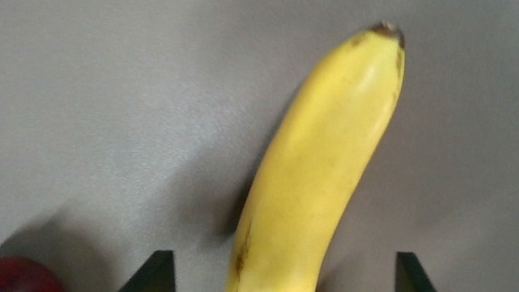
For the fingers to point right at the banana, the wrist-cam view says move up.
The gap from the gripper tips to the red fruit is around ten centimetres.
In this image, the banana sits on the gripper's right.
